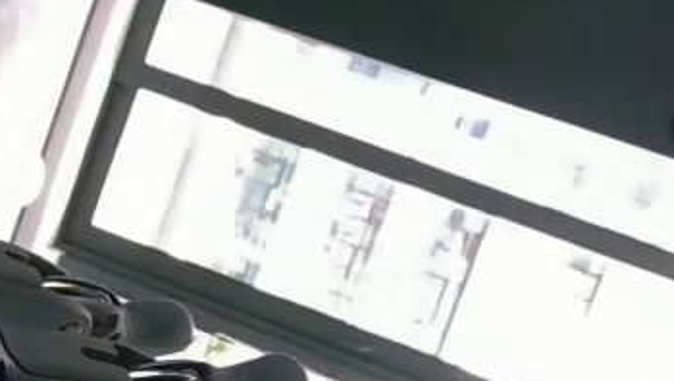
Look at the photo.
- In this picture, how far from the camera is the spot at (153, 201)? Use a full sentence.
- The camera's distance to the spot at (153, 201) comes out to 227 centimetres.
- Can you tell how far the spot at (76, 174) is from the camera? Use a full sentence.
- Seen from the camera, the spot at (76, 174) lies at a depth of 223 centimetres.
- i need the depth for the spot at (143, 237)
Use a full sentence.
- Measured from the camera, the spot at (143, 237) is 226 centimetres away.
